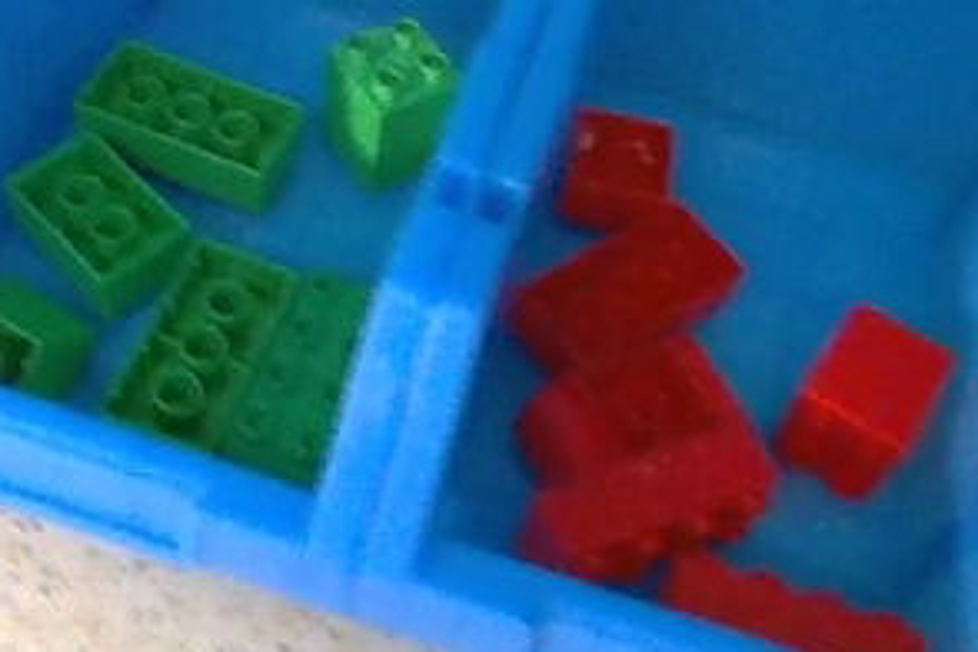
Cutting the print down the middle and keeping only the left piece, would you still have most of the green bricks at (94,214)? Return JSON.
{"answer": "yes"}
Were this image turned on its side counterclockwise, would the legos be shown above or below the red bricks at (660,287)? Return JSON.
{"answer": "below"}
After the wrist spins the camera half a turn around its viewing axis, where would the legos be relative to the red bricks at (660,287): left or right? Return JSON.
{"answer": "right"}
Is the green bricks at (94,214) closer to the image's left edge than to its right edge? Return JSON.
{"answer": "yes"}
